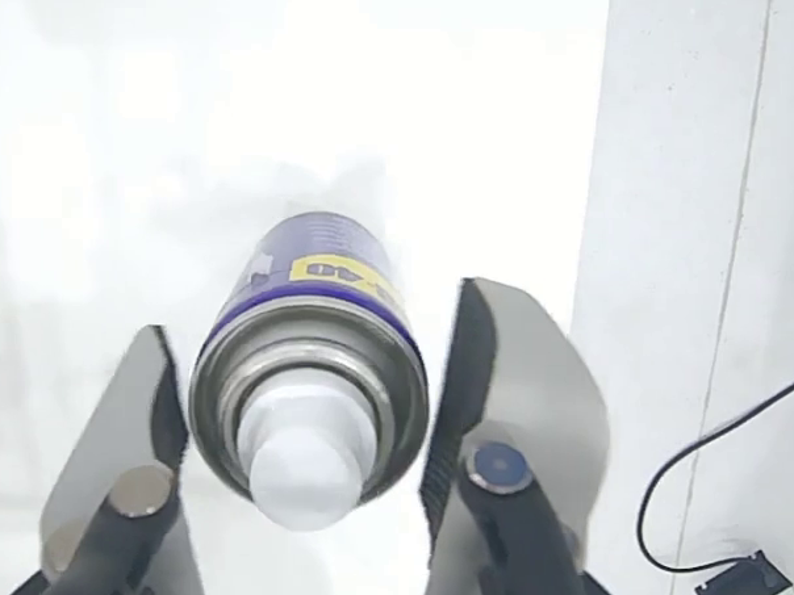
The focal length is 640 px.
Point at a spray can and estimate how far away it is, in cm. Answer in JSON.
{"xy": [306, 405], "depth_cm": 9.5}
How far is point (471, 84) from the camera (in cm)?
17.8
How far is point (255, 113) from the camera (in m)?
0.179
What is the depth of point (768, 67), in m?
0.775
